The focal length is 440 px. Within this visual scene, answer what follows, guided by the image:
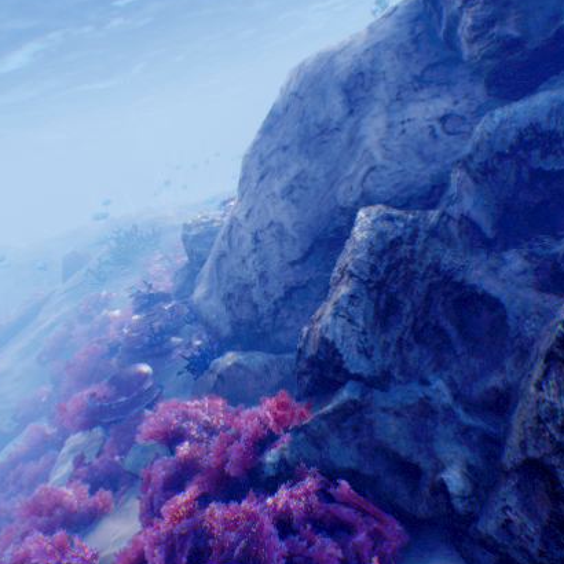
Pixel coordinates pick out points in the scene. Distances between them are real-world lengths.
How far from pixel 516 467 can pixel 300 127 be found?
17.9 feet

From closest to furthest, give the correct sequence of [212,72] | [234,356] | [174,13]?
[234,356]
[174,13]
[212,72]

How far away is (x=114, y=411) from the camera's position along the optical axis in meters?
7.29

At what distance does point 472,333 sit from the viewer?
429 centimetres

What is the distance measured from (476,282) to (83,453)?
6424mm

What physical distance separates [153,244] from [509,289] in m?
16.5

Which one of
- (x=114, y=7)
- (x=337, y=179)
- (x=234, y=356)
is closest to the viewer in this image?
(x=337, y=179)

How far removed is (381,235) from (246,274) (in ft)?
10.4

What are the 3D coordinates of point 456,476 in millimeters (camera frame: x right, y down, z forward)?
(1357, 1522, 3555)

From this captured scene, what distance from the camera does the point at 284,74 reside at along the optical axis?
72.6 metres

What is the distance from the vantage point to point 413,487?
3.91m

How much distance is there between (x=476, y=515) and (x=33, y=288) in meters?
30.4

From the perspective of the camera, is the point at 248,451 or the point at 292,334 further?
the point at 292,334

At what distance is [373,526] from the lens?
3539 millimetres

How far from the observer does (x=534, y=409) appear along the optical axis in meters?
3.05

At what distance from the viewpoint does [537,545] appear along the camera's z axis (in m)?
3.06

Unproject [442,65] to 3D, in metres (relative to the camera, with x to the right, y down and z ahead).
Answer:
(2.14, -2.92, 5.94)

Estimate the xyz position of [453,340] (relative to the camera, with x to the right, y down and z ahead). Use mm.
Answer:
(1630, 555, 4304)

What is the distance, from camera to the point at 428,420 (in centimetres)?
401

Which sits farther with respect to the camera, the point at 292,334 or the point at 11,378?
the point at 11,378

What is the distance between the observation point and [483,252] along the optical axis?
4.47 m

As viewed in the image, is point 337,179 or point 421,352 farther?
point 337,179

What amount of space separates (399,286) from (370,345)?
0.64 meters
